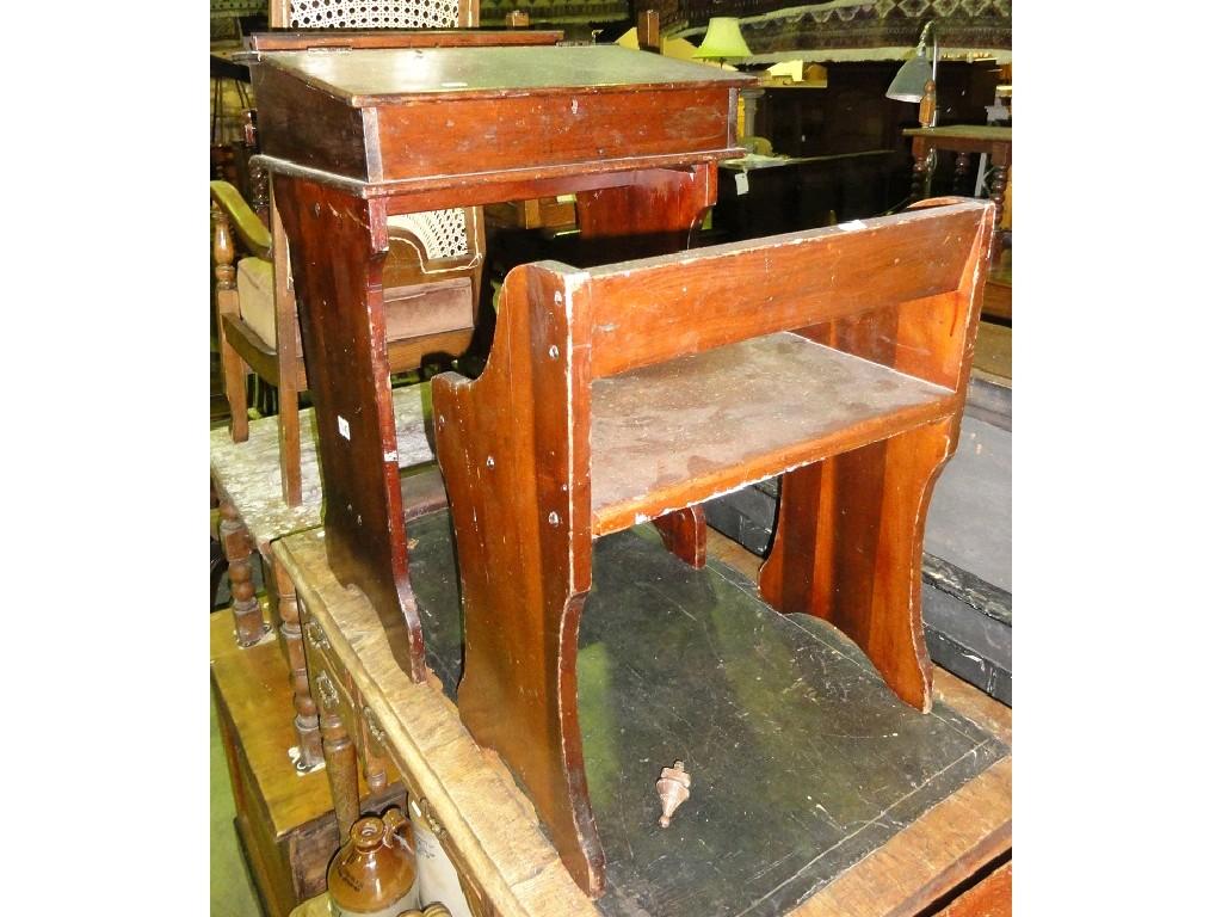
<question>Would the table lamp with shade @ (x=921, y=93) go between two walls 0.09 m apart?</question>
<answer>No</answer>
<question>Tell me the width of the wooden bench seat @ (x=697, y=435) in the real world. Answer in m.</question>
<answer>Best guess: 0.58 m.</answer>
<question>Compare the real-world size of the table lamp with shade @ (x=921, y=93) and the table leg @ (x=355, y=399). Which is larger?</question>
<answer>The table leg is bigger.</answer>
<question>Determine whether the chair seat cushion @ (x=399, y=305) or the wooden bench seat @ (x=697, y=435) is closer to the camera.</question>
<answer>Should be the wooden bench seat.</answer>
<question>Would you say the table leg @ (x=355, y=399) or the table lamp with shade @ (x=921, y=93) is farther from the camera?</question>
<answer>The farther one is the table lamp with shade.</answer>
